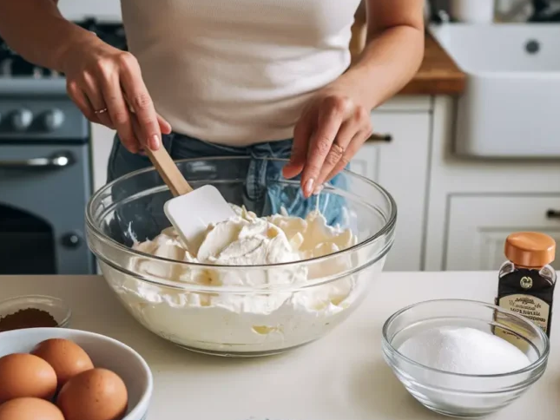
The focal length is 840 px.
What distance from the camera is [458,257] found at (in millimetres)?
1957

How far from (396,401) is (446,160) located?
116cm

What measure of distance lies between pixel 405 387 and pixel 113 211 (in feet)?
1.37

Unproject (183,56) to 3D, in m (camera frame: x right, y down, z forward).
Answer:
(-0.12, -0.20, 1.09)

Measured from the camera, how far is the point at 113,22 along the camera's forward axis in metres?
2.16

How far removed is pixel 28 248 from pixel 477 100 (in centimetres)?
106

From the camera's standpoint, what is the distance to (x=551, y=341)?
893mm

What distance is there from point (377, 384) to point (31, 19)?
2.02 feet

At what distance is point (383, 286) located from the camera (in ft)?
3.35

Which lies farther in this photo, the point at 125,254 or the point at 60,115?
the point at 60,115

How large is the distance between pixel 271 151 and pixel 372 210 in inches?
7.2

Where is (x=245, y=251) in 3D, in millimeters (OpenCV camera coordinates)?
(-35, 41, 837)

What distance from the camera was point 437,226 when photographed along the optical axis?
1927mm

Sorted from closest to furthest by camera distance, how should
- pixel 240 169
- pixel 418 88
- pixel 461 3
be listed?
pixel 240 169 → pixel 418 88 → pixel 461 3

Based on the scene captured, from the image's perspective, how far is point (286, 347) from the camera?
830mm

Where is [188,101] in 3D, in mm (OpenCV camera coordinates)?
(-120, -143, 1105)

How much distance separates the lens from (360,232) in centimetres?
102

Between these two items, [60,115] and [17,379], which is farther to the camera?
[60,115]

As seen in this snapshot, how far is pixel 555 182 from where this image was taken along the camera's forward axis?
188cm

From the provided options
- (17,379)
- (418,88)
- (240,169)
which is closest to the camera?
(17,379)

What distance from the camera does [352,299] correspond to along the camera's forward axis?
833mm

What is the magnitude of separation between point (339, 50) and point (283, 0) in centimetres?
13

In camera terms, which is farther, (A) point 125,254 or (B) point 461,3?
(B) point 461,3
